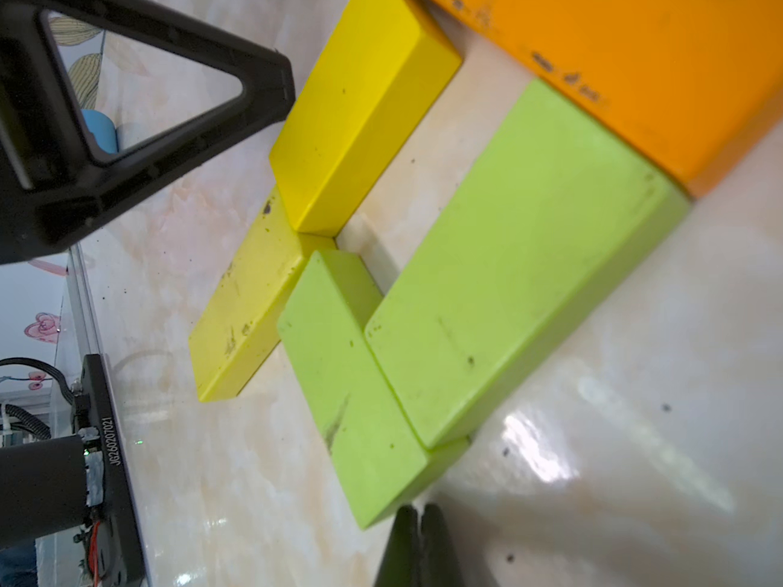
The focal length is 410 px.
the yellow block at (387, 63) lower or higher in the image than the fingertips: higher
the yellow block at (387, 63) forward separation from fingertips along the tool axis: 0.043 metres
